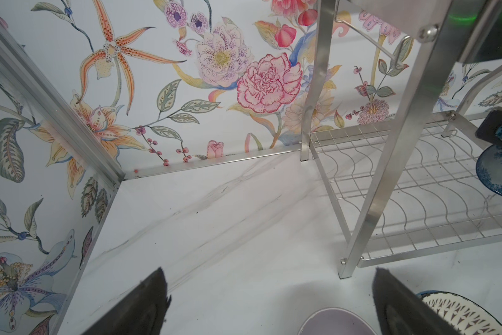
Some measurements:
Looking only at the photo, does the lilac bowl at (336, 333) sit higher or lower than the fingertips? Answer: lower
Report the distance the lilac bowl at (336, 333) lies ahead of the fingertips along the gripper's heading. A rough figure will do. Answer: approx. 10 cm
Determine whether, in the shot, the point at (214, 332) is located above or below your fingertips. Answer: below
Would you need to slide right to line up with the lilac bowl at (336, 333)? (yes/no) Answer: yes
